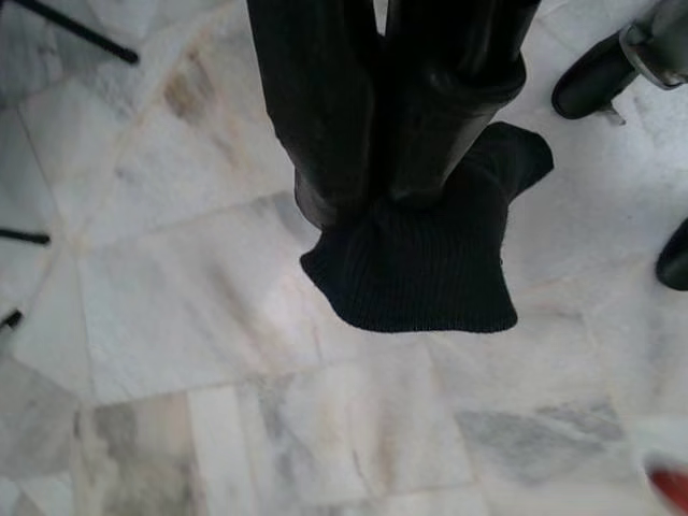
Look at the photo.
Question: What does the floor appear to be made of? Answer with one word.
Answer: Marble

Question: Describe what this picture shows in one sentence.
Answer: A black gripper holds a dark ribbed knit item above a pale marble-look floor, with people's dark footwear visible at the right.

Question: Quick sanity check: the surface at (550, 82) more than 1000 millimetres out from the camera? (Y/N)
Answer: N

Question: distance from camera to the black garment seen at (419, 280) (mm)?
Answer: 87 millimetres

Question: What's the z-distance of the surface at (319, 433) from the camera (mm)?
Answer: 794 millimetres

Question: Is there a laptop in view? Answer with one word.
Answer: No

